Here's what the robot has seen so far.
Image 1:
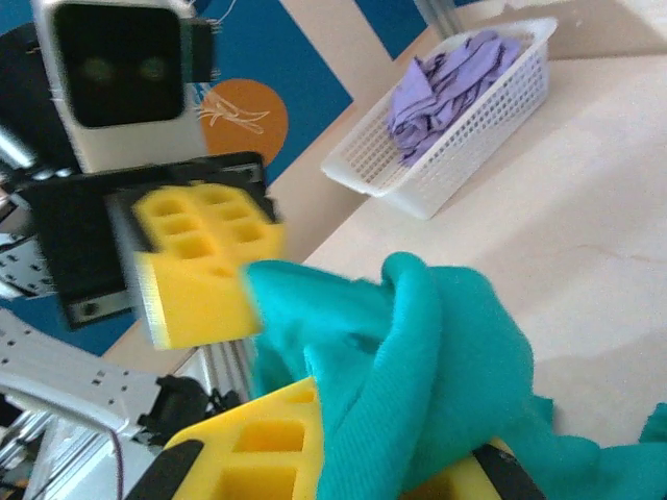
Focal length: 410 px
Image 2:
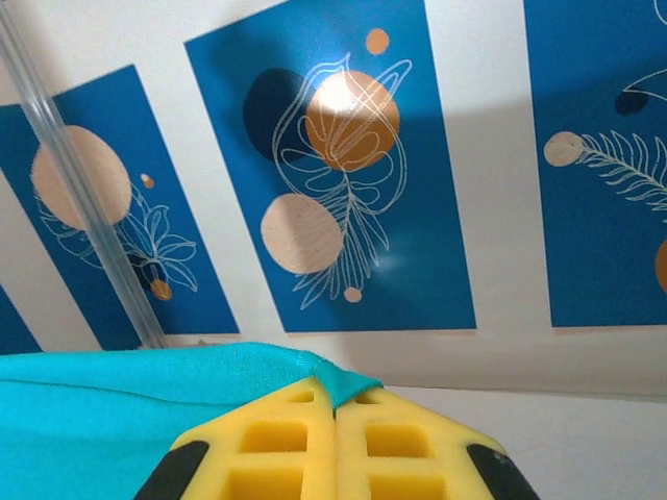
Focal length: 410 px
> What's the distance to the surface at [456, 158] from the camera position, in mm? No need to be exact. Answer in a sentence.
The camera sees the surface at [456, 158] at a depth of 642 millimeters.
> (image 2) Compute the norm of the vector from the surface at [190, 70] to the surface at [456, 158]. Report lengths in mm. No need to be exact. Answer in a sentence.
Between the surface at [190, 70] and the surface at [456, 158], the distance is 496 millimeters.
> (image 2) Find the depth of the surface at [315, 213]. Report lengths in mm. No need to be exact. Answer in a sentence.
The surface at [315, 213] has a depth from the camera of 770 millimeters.
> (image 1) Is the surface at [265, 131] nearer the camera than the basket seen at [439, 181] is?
No.
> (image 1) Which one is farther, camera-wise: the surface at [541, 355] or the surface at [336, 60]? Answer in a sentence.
Between the surface at [336, 60] and the surface at [541, 355], the one that lies farther from the camera is the surface at [336, 60].
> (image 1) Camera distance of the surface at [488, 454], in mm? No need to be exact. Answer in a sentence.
The camera depth at the surface at [488, 454] is 61 millimeters.
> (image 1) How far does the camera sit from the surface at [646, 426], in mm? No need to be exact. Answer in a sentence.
Measured from the camera, the surface at [646, 426] is 291 millimeters away.
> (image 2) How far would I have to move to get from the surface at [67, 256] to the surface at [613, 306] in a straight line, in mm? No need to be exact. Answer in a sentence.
The 3D distance between the surface at [67, 256] and the surface at [613, 306] comes to 1065 millimeters.
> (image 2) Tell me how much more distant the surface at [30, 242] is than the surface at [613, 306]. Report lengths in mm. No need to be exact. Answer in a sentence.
The extra depth of the surface at [30, 242] over the surface at [613, 306] is 172 millimeters.
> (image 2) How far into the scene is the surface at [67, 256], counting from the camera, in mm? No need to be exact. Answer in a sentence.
In camera coordinates, the surface at [67, 256] has a depth of 892 millimeters.
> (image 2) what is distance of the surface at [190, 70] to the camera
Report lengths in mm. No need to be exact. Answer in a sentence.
The surface at [190, 70] has a depth from the camera of 734 millimeters.
